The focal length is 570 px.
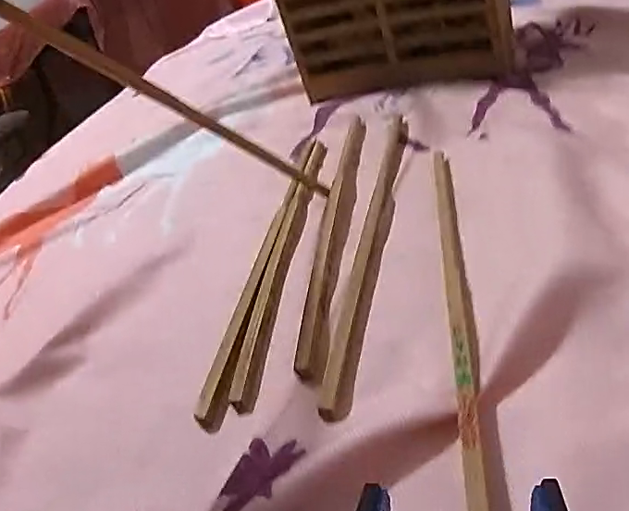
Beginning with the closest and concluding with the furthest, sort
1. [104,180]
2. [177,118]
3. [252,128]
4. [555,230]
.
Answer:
[555,230] < [252,128] < [104,180] < [177,118]

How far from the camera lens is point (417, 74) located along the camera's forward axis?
358mm

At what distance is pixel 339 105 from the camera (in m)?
0.373

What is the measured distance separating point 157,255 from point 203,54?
50.2 cm

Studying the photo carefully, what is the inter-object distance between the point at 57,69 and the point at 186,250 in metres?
2.221

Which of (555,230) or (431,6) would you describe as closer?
(555,230)

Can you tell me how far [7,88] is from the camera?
1910 millimetres

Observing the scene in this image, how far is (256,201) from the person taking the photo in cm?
31.3

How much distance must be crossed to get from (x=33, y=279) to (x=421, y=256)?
283 millimetres

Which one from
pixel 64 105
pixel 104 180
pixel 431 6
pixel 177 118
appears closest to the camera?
pixel 431 6

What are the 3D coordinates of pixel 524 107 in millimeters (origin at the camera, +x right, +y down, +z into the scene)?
(111, -84, 291)

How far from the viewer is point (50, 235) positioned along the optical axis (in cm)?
41.3

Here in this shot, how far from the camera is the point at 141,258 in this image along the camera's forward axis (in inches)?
12.46

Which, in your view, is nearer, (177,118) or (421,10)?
(421,10)

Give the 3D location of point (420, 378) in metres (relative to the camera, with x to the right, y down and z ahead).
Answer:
(0.032, 0.038, 0.170)

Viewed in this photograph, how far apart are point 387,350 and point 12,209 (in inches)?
18.95

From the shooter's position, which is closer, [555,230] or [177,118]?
[555,230]

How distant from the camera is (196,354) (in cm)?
22.7

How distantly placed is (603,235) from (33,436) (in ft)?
0.828

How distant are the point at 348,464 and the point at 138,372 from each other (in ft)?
0.384

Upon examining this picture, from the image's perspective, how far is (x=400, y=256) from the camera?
0.224m

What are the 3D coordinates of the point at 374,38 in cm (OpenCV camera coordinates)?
(3.2, -14.4, 35.7)

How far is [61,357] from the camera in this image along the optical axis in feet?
0.883
